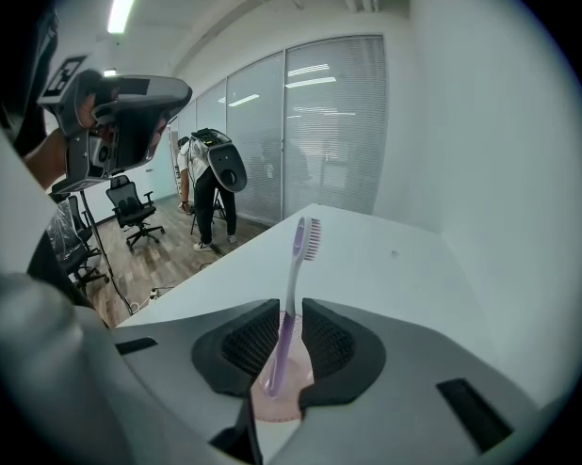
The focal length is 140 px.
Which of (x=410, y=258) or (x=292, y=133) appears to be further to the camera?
(x=292, y=133)

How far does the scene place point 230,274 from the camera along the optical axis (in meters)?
0.274

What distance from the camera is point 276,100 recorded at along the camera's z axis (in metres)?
1.307

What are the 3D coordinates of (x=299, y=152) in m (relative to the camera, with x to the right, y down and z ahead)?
(0.101, -0.910, 1.476)

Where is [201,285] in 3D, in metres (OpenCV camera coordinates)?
(-0.173, 0.103, 0.239)

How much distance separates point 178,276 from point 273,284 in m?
1.422

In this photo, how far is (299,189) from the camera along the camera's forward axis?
66.36 inches

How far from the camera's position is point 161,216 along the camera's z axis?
2398mm

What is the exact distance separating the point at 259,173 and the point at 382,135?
154.3 centimetres

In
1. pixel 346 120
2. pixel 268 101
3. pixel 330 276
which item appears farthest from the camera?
pixel 268 101

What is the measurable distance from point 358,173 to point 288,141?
867 mm

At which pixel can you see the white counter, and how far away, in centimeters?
(388, 263), 30.3 centimeters

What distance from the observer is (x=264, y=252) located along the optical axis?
342mm

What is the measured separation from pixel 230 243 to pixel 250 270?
1.566 metres

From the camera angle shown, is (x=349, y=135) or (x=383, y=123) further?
(x=349, y=135)

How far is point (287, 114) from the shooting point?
1335mm

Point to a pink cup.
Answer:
[276,401]

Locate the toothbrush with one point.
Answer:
(289, 291)

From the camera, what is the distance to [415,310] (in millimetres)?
189

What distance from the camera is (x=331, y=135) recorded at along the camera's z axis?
122.6 centimetres
